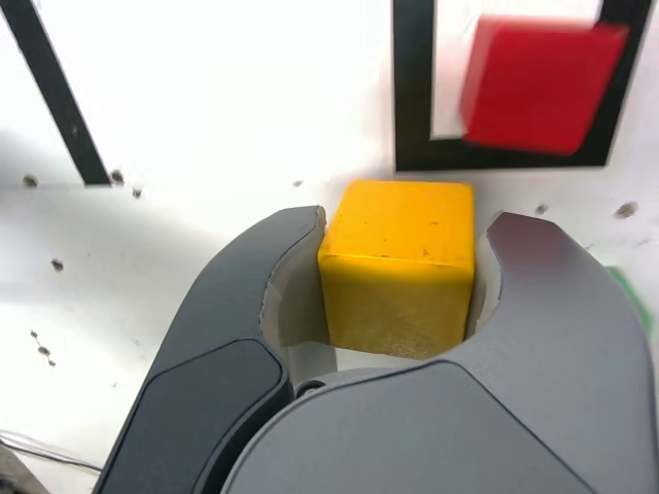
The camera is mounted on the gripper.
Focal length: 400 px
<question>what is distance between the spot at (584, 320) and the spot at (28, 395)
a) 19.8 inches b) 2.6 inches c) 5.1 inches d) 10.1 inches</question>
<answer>a) 19.8 inches</answer>
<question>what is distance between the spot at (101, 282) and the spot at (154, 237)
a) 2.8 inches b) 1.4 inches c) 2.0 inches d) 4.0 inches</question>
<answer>a) 2.8 inches</answer>
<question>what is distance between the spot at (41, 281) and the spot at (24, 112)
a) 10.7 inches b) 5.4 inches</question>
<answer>b) 5.4 inches</answer>
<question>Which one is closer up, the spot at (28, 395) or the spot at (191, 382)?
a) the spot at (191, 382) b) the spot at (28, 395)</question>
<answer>a) the spot at (191, 382)</answer>
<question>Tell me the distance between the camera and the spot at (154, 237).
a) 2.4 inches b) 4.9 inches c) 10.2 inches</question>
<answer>c) 10.2 inches</answer>
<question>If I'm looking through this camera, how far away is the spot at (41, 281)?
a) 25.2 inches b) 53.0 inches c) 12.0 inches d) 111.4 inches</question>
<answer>c) 12.0 inches</answer>
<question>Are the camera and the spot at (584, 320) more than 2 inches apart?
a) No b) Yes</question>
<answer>b) Yes</answer>
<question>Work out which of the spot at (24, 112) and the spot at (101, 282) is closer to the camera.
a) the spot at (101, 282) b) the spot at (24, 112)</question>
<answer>b) the spot at (24, 112)</answer>
